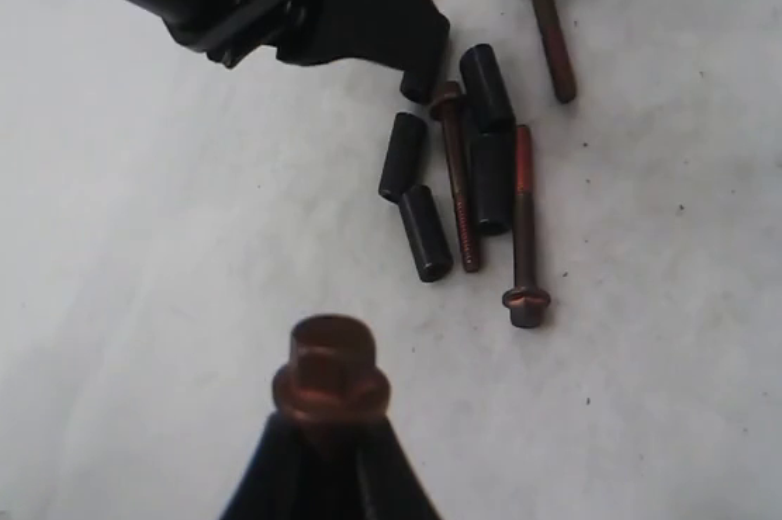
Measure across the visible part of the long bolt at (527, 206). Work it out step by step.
Real size ≈ 8.3 cm
Edge pixels: (527, 127), (527, 328)
Size in pixels = 328 - 127 = 201 px
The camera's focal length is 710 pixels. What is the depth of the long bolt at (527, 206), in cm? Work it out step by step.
Depth = focal length · real size / size in pixels = 710 · 8.3 / 201 = 29.3 cm
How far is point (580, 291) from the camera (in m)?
0.267
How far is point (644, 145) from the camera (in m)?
0.264
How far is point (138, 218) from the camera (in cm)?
42.7
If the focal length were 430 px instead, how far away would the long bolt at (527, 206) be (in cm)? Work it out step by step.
Depth = focal length · real size / size in pixels = 430 · 8.3 / 201 = 17.8 cm
